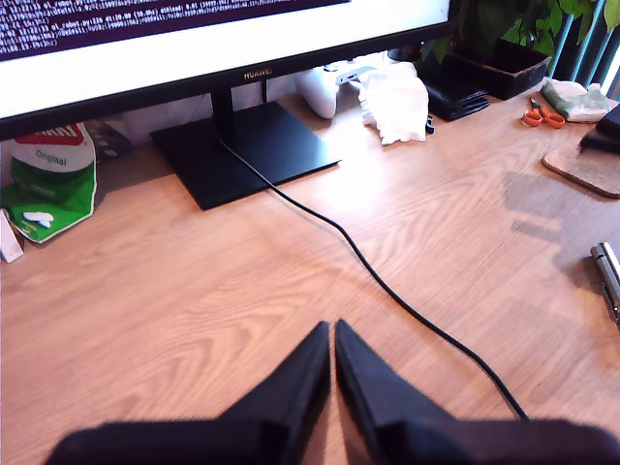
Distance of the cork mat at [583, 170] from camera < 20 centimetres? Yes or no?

No.

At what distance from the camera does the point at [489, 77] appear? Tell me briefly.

Estimated at 67.0 centimetres.

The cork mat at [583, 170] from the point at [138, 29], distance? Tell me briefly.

About 50.0 centimetres.

